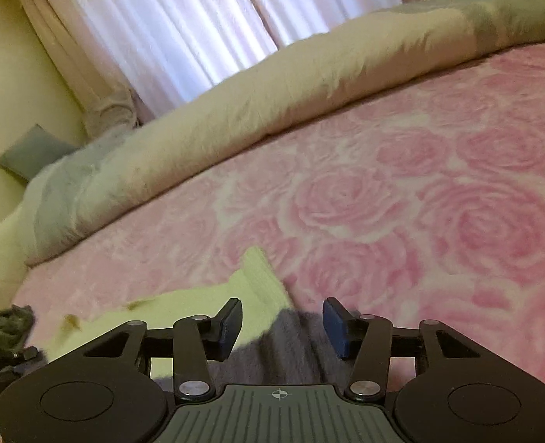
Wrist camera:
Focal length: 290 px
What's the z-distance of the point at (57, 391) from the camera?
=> approximately 4.3cm
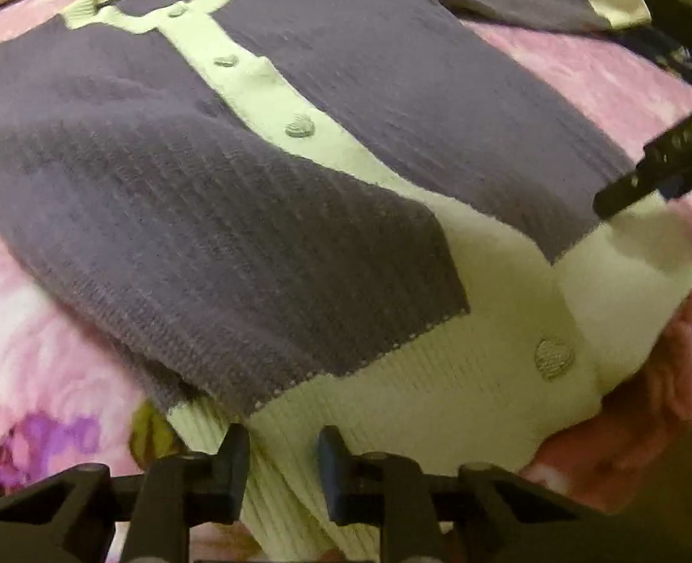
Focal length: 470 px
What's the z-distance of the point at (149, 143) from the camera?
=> approximately 17.9cm
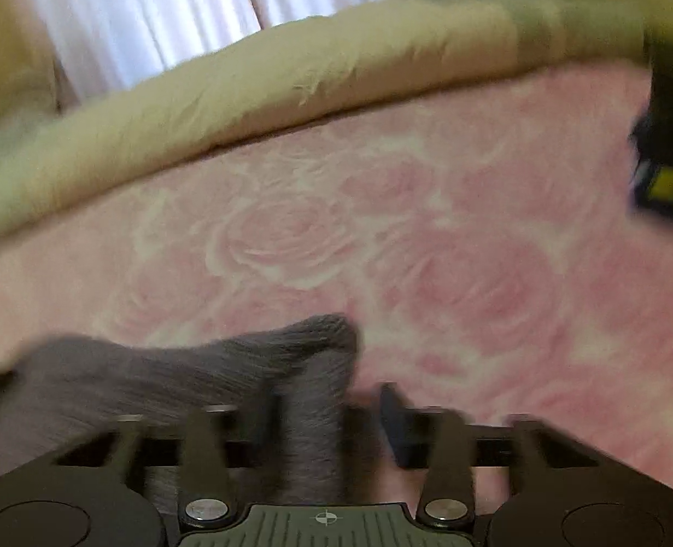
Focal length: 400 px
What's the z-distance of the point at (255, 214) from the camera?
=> approximately 35.0cm
